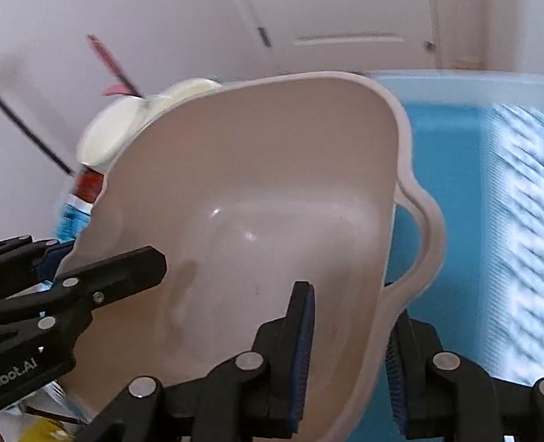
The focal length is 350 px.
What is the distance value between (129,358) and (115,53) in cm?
104.3

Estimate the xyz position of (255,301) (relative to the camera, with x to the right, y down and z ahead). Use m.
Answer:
(-0.009, 0.037, 0.162)

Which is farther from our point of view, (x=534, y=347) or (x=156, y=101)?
(x=156, y=101)

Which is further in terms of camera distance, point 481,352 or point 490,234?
point 490,234

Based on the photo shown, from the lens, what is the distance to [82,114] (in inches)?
34.18

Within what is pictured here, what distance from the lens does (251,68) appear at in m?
1.534

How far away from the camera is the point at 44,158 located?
30.94 inches

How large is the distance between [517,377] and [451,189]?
6.18 inches

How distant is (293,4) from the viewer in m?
1.256

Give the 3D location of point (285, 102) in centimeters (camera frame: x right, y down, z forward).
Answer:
(0.4, -4.6, 13.1)

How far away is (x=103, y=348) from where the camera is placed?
131 millimetres

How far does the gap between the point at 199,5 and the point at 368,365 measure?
1.418 metres

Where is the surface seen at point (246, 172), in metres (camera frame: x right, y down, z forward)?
(-0.012, -0.023, 0.168)

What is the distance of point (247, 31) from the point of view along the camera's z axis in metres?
1.439

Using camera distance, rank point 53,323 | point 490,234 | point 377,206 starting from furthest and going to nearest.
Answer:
1. point 490,234
2. point 377,206
3. point 53,323

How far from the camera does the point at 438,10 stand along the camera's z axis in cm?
101.9

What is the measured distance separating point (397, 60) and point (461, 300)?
138.9cm

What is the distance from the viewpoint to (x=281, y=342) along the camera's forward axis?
0.086 m

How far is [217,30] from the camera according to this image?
128.2 cm

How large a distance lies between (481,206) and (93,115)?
99.9 cm

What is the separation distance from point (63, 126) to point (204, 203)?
87.5 cm

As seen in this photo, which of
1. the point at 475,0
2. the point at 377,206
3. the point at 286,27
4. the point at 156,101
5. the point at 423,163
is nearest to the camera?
the point at 377,206

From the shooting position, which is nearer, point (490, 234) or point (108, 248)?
point (108, 248)
